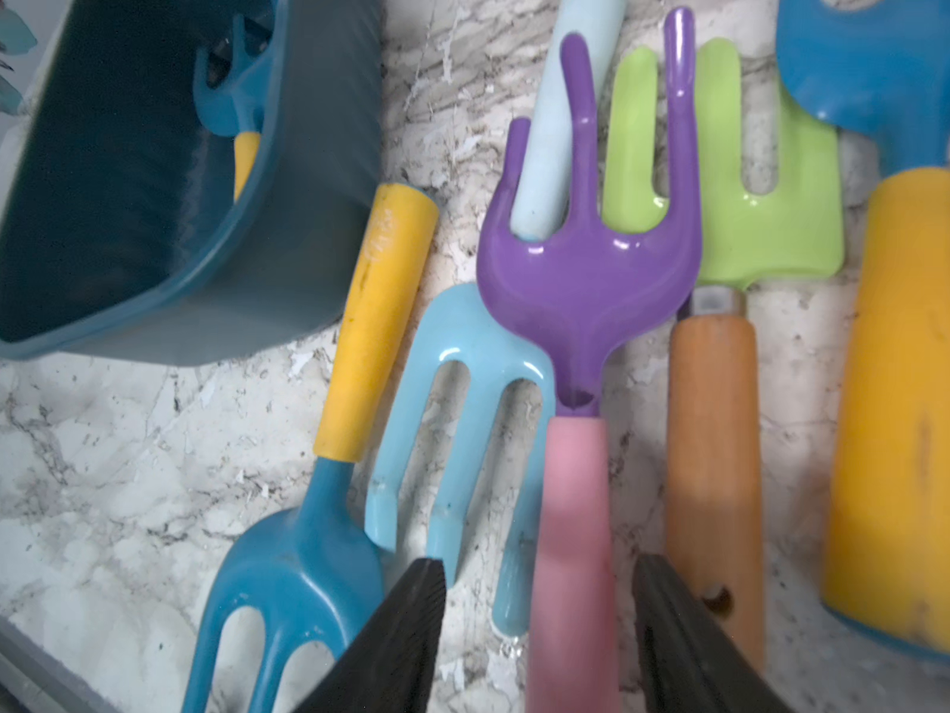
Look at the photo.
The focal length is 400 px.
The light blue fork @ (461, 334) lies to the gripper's left.
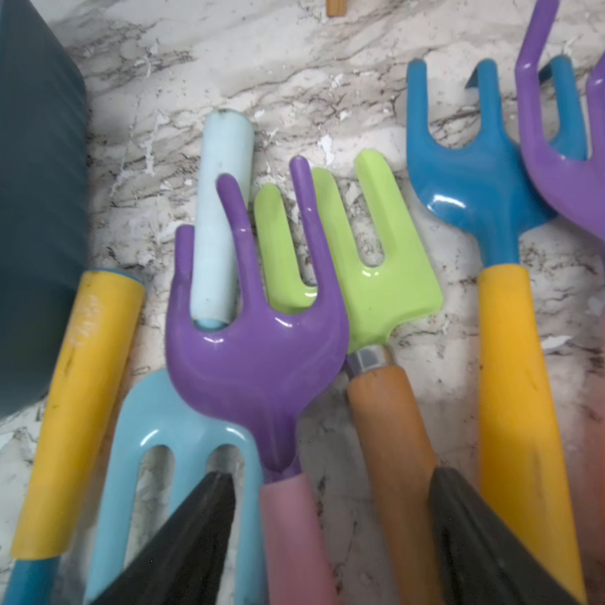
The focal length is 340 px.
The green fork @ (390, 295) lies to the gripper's right.
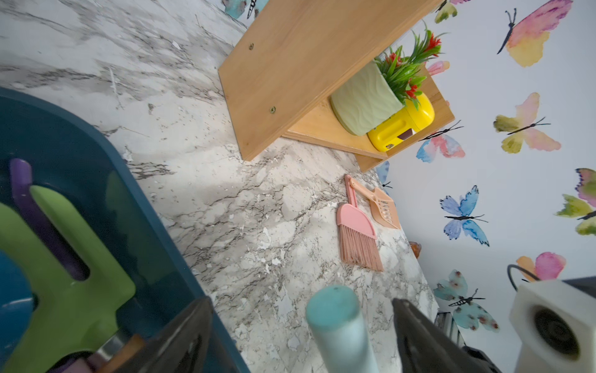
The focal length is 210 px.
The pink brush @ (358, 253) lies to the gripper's right.
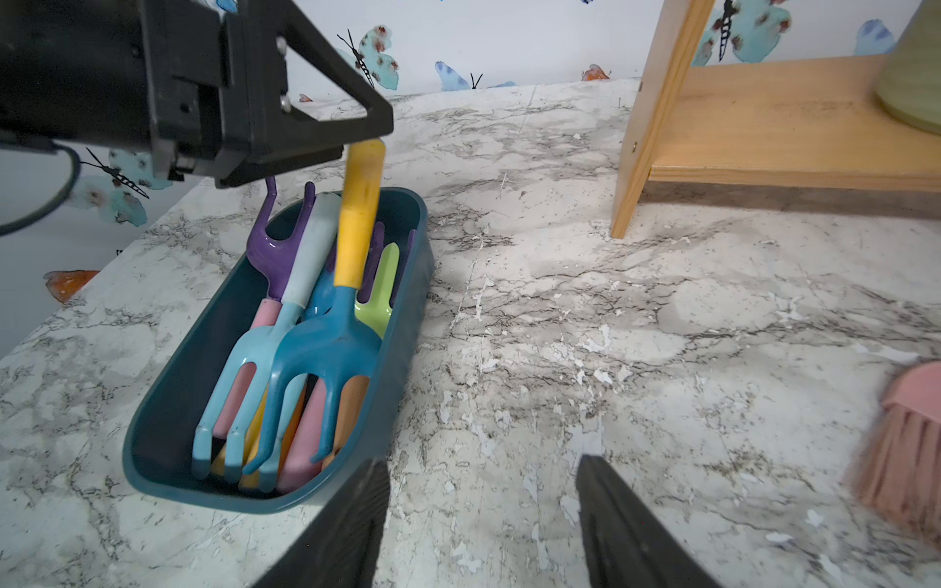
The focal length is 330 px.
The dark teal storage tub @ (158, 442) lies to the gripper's left.
